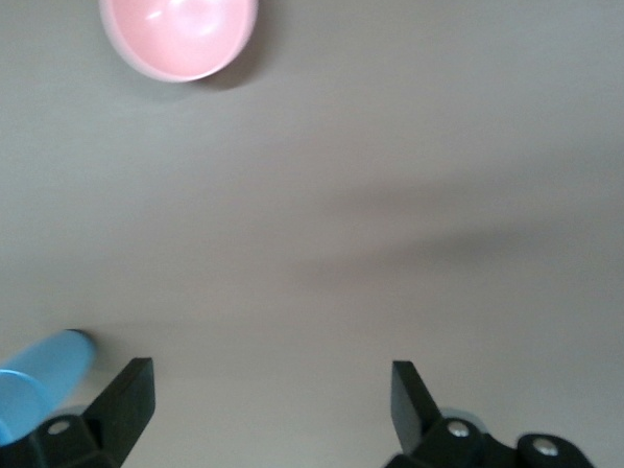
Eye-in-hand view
(1) Where does the blue cup sit, left or right, with respect to the gripper?
Solution: left
(2) Relative to the gripper, is the pink bowl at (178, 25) on the left? Yes or no?
Solution: yes
(3) I'd like the distance from the camera to the pink bowl.
Solution: 402 millimeters
